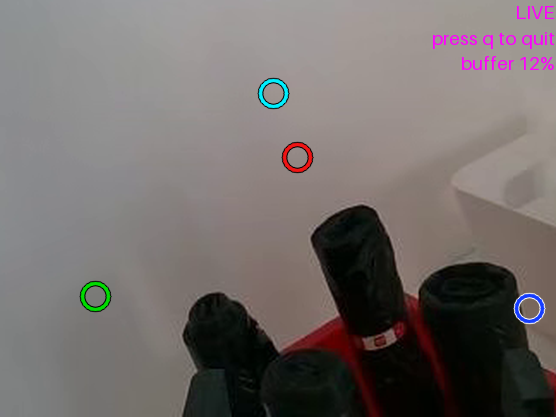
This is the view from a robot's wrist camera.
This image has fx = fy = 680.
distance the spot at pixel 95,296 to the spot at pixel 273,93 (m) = 0.203
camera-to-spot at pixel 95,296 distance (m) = 0.515
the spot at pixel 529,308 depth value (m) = 0.508
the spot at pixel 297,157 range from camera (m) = 0.555
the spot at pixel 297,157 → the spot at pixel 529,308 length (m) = 0.217
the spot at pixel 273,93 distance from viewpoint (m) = 0.534
